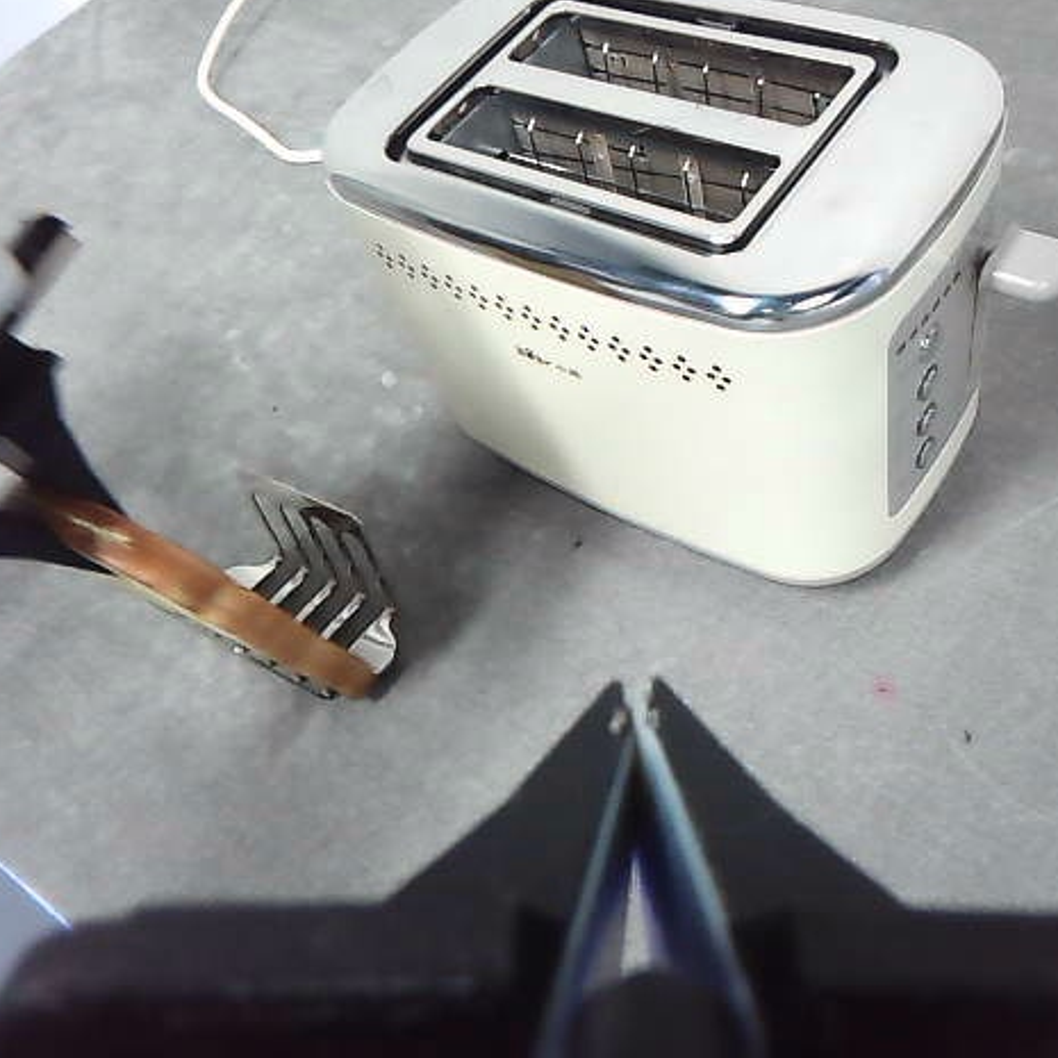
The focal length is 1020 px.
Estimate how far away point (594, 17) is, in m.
0.417
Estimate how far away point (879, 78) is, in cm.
36.3
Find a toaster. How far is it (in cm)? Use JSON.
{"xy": [688, 306], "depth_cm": 32.6}
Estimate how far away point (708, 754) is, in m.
0.108
